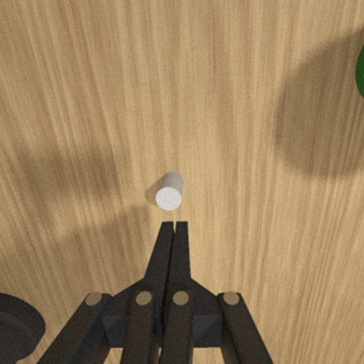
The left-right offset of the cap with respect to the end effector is 7 mm to the left.
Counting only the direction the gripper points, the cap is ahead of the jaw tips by 44 mm.
